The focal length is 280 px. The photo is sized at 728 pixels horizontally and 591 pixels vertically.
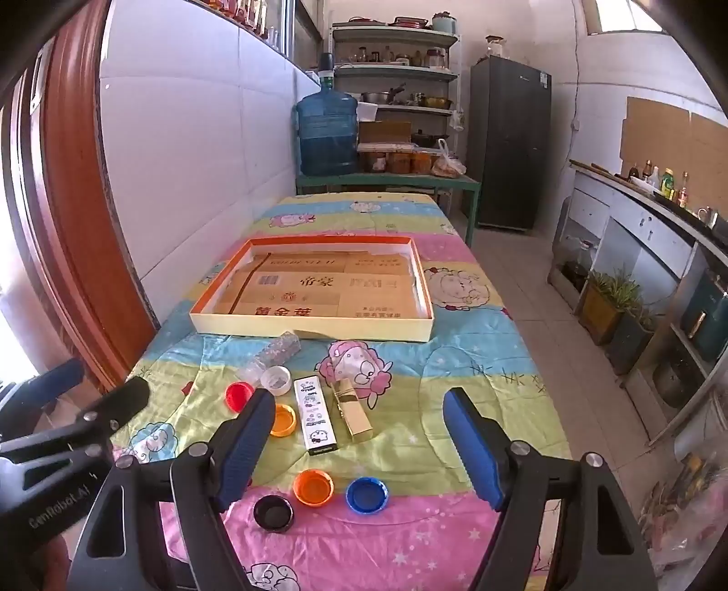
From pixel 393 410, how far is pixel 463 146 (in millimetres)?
2381

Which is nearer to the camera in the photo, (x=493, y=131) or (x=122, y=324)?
(x=122, y=324)

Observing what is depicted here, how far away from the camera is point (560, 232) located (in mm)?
1369

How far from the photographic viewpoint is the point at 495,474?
6.4 centimetres

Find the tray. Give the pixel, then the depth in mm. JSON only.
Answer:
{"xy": [319, 330], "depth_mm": 310}

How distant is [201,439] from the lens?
211 mm

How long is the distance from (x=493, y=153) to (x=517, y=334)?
6.579 feet

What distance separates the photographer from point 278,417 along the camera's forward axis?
236mm

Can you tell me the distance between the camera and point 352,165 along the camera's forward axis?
1098mm

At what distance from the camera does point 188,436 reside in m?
0.212

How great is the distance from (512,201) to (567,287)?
1027mm

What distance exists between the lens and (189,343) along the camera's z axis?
31.2 cm

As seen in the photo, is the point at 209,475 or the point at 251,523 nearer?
the point at 209,475

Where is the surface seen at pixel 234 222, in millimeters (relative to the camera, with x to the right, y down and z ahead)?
(-294, -223, 577)

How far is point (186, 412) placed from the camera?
0.761 feet

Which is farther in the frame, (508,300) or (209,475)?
(508,300)

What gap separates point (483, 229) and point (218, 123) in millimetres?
2099

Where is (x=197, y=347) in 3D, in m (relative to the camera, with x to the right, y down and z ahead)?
(-0.205, 0.038, 0.307)
